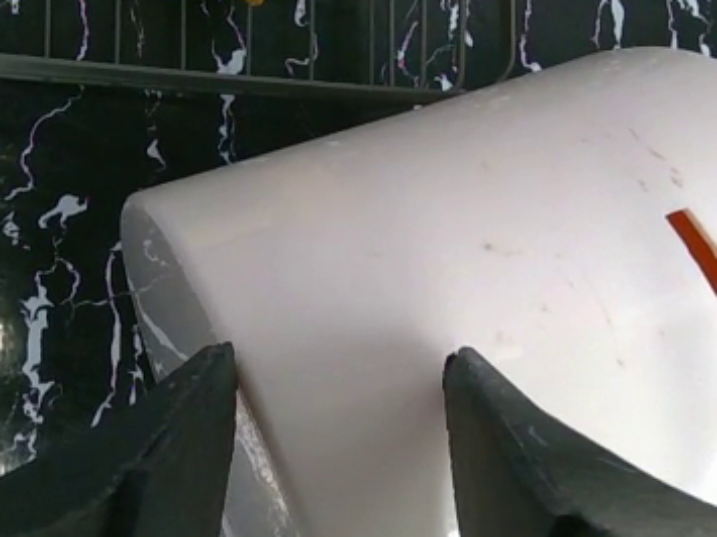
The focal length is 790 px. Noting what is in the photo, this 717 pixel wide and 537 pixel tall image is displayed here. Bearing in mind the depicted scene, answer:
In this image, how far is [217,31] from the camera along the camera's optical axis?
1.256ft

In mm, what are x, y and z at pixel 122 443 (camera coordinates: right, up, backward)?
(-29, -21, -96)

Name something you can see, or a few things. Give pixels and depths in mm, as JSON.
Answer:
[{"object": "white tub", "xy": [649, 352], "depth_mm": 170}]

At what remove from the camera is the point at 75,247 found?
1.166 ft

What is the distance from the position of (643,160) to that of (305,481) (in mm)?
116

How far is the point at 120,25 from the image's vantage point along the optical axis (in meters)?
0.365

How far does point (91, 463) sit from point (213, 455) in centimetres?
3.7

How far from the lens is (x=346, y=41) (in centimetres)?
40.8

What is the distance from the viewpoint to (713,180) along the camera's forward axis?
0.632 feet

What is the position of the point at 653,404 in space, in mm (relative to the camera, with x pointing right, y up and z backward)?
(62, -29, -167)

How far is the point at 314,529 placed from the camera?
140 millimetres

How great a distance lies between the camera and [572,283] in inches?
6.75

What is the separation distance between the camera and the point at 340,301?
0.161 metres

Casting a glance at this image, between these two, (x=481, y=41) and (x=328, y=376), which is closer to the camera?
(x=328, y=376)

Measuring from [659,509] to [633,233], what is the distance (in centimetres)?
11.4

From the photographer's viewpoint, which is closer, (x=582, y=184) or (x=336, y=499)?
(x=336, y=499)

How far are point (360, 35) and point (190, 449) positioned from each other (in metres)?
0.338

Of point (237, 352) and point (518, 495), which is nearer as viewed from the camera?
point (518, 495)
